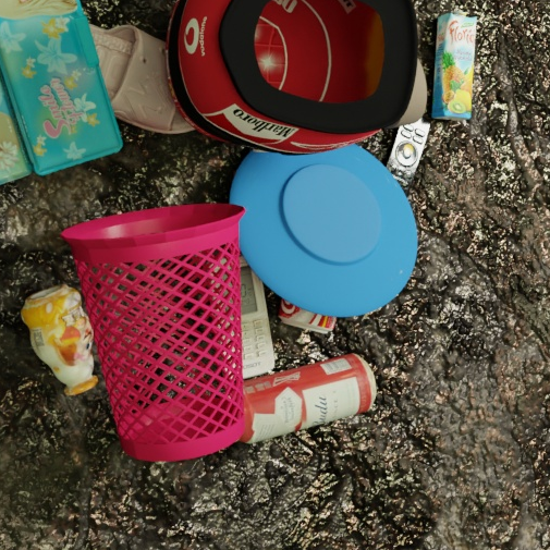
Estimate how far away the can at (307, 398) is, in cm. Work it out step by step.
Opposite edges: (245, 413), (374, 377)
Physical size ≈ 14.9 cm
Size in the image = sqrt((374 - 245)^2 + (413 - 377)^2) = 134 px
Focal length ≈ 1000 px
Distance = focal length * physical size / size in the image = 1000 * 14.9 / 134 = 111.2 cm
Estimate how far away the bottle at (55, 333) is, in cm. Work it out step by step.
Opposite edges: (46, 289), (80, 393)
Physical size ≈ 11.2 cm
Size in the image = sqrt((80 - 46)^2 + (393 - 289)^2) = 109 px
Distance = focal length * physical size / size in the image = 1000 * 11.2 / 109 = 102.8 cm
